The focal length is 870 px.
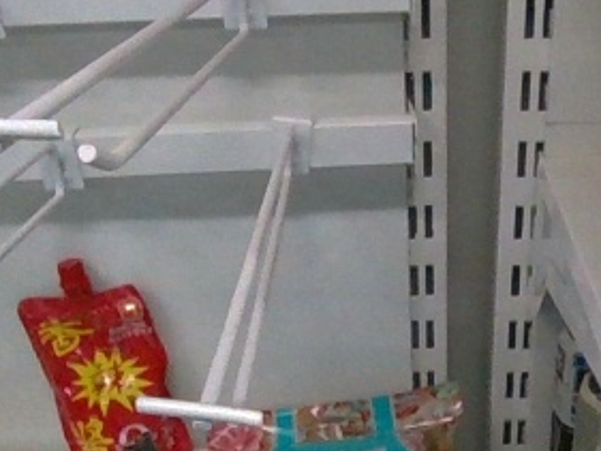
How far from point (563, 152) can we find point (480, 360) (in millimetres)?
196

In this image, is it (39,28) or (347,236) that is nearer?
(39,28)

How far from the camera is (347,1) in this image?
0.524 metres

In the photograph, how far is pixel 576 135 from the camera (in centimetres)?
58.0

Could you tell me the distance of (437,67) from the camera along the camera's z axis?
577 millimetres

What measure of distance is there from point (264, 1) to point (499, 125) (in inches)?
7.35

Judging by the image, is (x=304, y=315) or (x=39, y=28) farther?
(x=304, y=315)

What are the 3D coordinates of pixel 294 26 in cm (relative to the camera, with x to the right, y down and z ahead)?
(-0.2, -12.4, 55.5)

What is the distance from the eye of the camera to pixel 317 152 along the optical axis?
565mm

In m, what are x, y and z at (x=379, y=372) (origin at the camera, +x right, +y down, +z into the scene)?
(0.063, 0.118, 0.679)

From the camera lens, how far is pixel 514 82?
572 mm

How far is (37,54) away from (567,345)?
400 millimetres

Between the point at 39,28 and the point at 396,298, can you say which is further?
the point at 396,298

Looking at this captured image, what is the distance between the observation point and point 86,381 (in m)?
0.664

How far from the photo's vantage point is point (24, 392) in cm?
69.4

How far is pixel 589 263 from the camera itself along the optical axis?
17.48 inches

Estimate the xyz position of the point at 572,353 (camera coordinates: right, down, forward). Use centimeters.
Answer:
(19.3, 9.1, 59.0)

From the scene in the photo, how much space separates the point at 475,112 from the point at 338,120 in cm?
10.2

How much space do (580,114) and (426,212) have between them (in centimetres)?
13.0

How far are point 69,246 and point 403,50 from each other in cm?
26.9

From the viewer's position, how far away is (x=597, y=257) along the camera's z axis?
0.451m
